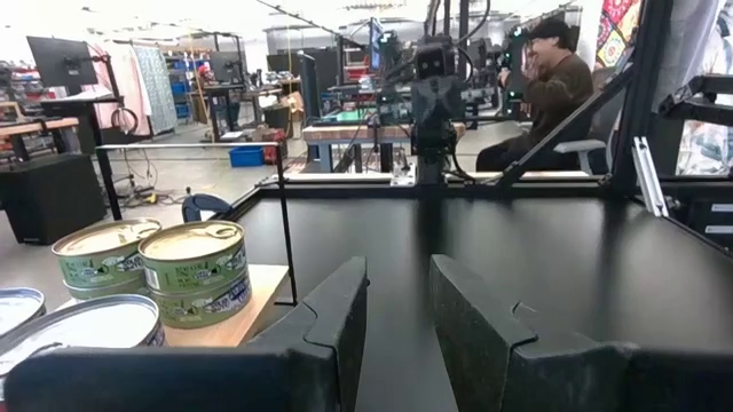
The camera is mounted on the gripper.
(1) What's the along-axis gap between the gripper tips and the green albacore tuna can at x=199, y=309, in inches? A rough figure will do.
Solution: Roughly 7 in
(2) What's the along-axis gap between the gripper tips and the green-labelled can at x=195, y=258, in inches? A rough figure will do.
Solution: Roughly 7 in
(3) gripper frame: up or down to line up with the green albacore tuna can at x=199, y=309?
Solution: Down
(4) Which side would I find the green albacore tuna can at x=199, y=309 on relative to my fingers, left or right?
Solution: Left
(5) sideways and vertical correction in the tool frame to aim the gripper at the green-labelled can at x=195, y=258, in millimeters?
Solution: Left by 150 mm, down by 82 mm
